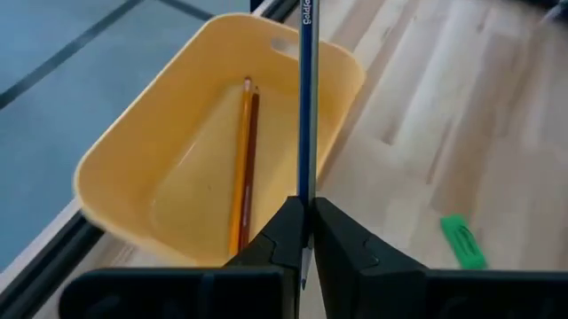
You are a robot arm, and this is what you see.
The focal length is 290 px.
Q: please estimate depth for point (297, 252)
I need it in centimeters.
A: ~6.6 cm
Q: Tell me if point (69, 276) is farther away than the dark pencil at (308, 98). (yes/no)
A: Yes
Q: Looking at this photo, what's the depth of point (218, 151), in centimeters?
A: ~27.3 cm
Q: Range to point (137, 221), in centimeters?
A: ~23.0 cm
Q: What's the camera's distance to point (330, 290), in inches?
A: ~3.0 in
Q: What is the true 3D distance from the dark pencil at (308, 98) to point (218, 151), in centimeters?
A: ~18.8 cm
